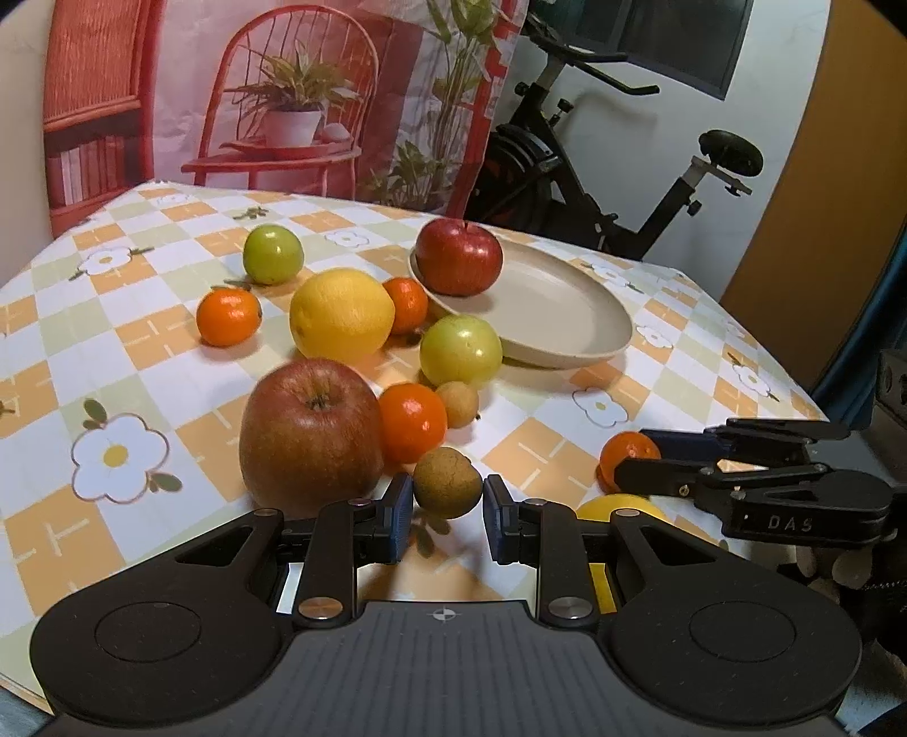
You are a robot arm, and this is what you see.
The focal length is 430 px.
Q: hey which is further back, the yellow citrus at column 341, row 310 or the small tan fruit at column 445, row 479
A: the yellow citrus
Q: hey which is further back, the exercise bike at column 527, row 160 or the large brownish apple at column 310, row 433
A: the exercise bike
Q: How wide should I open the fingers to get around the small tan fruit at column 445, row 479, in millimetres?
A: 26mm
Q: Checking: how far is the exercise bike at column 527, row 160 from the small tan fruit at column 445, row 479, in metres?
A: 1.373m
